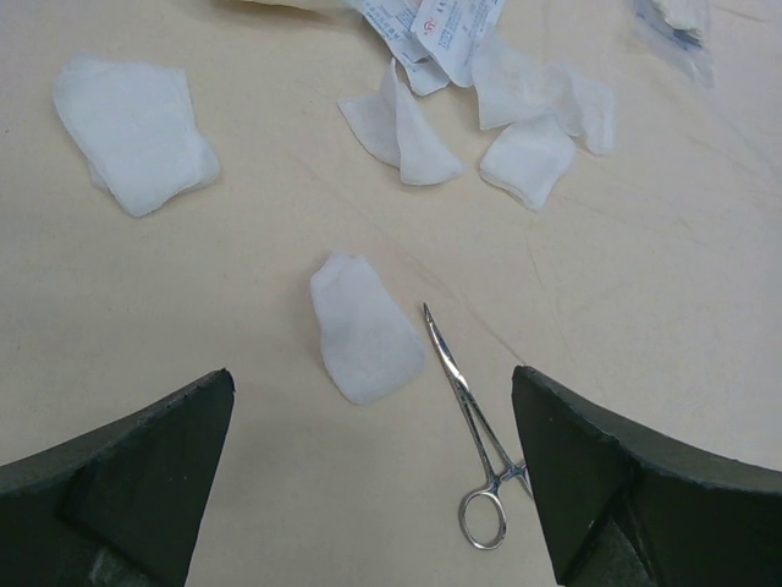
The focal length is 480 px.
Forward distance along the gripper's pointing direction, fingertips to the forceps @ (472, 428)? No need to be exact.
approximately 3 centimeters
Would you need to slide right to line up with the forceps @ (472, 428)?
yes
